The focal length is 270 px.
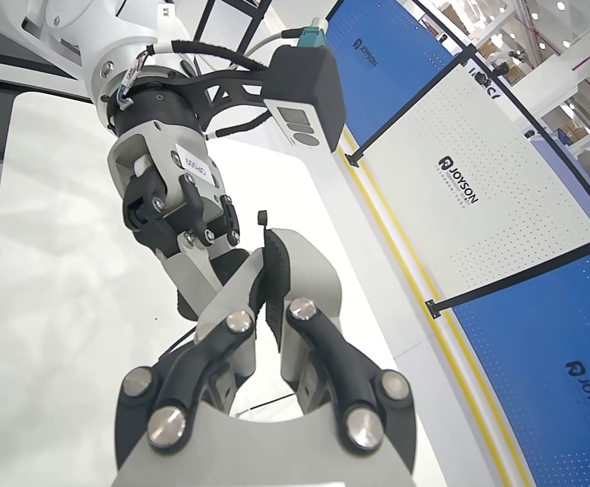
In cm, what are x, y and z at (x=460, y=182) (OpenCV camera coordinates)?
(85.9, -31.8, 140.0)

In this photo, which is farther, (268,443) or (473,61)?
(473,61)

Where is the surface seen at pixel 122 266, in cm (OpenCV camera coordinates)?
(-21.0, 2.8, 32.1)

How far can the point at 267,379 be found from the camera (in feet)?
1.27

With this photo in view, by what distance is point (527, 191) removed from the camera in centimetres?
125.5

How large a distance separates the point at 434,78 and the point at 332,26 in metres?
0.71

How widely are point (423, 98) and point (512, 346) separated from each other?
1.39 meters

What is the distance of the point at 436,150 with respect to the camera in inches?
56.07

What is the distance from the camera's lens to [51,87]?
770 millimetres

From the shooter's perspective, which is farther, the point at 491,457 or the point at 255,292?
the point at 491,457

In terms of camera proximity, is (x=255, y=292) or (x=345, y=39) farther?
(x=345, y=39)

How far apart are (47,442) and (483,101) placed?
1.75 metres

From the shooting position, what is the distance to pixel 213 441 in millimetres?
58

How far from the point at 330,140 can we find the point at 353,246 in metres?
1.32

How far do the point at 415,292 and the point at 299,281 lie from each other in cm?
175.5

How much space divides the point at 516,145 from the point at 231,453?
1651 millimetres

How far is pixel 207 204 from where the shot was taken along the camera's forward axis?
17.3cm

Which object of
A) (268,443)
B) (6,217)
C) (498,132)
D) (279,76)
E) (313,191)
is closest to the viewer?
(268,443)

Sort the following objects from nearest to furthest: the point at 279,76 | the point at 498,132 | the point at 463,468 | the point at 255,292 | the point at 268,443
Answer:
the point at 268,443, the point at 255,292, the point at 279,76, the point at 498,132, the point at 463,468

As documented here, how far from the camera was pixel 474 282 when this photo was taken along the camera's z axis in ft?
4.91

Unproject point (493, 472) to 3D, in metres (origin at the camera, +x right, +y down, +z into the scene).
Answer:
(1.193, 1.376, 1.645)

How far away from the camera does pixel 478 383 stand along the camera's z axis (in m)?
1.60

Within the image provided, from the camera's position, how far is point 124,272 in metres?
0.32
